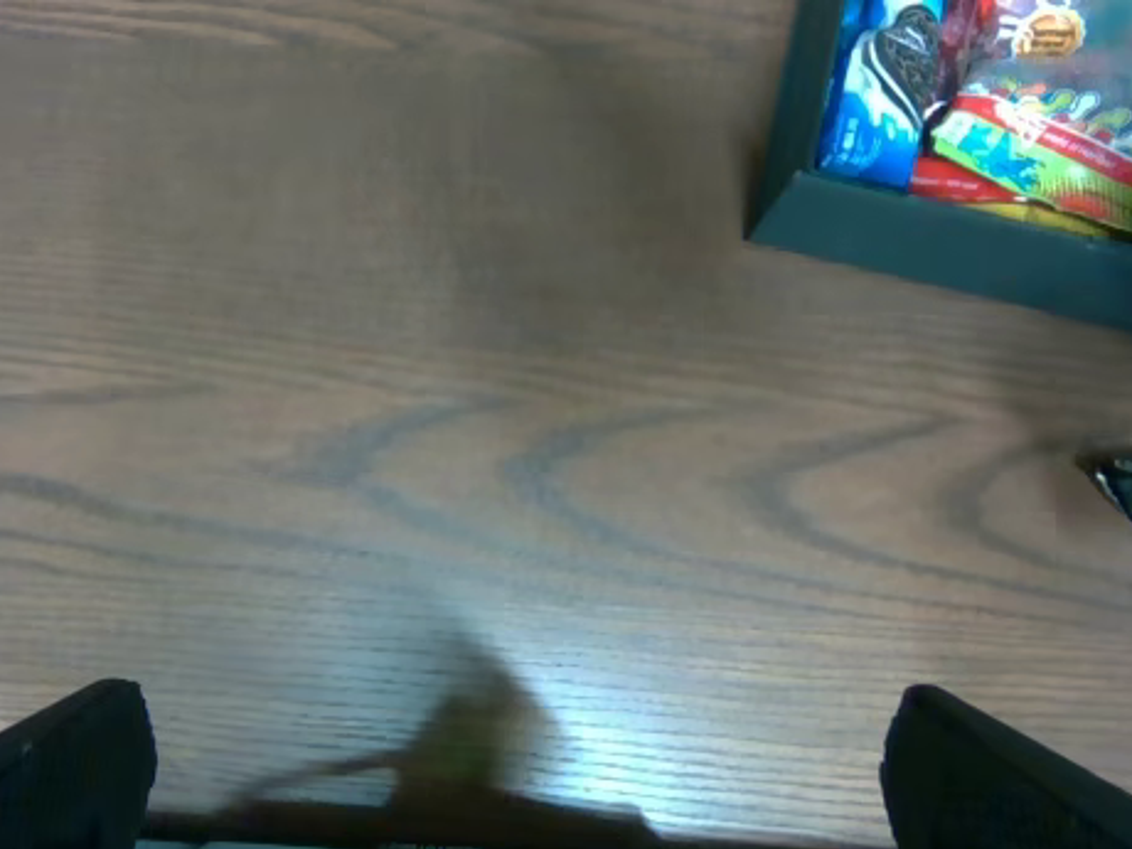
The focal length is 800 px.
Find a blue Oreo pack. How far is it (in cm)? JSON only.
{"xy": [889, 72], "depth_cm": 31.1}
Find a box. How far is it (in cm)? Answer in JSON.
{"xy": [1113, 284], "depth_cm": 34.3}
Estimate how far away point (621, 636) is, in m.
0.376
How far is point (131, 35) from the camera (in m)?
0.412
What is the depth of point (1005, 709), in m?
0.369
